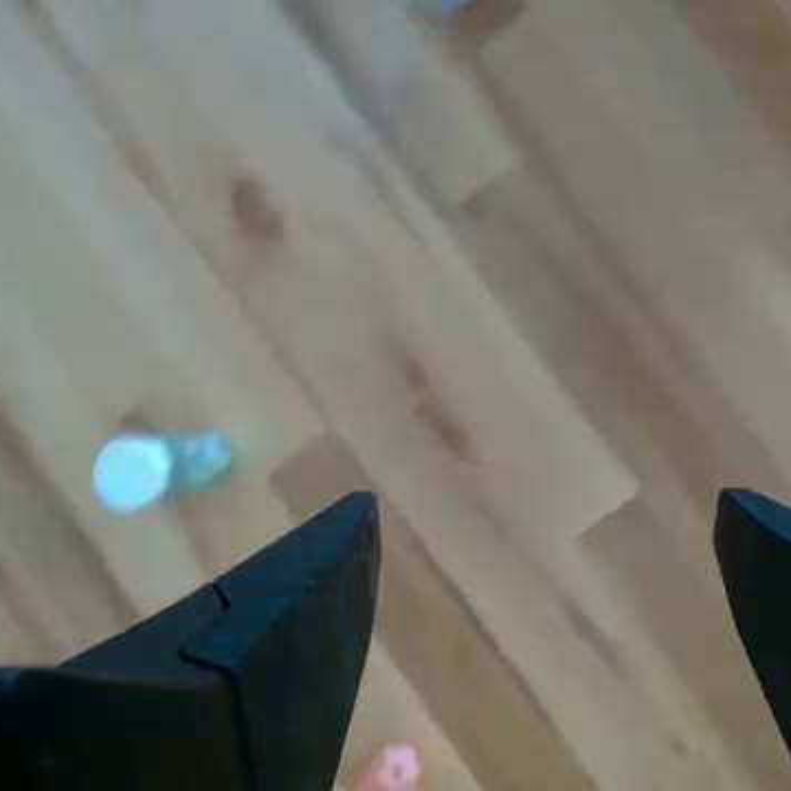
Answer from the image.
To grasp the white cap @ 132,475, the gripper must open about 1.2 in.
